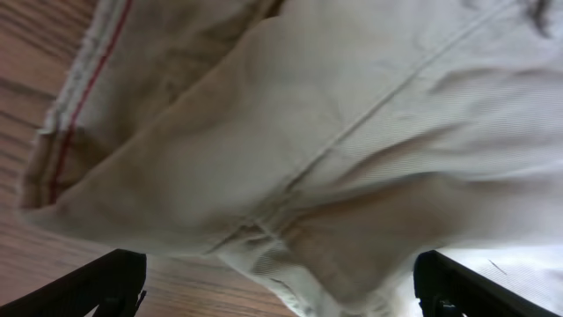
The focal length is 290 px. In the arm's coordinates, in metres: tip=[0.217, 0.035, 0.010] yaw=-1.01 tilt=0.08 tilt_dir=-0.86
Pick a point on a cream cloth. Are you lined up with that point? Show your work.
Cream cloth: at (323, 140)
Spot straight below the gripper: (275, 216)
Error right in the image ≈ 0.017 m
Error up in the image ≈ 0.033 m
Image right, in the arm's axes = (cos(yaw), sin(yaw)) = (cos(-1.01), sin(-1.01)) = (0.532, -0.847)
Image up, in the arm's axes = (-sin(yaw), cos(yaw)) = (0.847, 0.532)
Move = error right × image right + error up × image up = 0.017 × (0.532, -0.847) + 0.033 × (0.847, 0.532) = (0.037, 0.003) m
Goal = tip + move = (0.217, 0.035) + (0.037, 0.003) = (0.254, 0.038) m
Distance to move = √(0.037² + 0.003²) = 0.037 m
Lined up (within 0.02 m)? 0.037 ≥ 0.02, so no
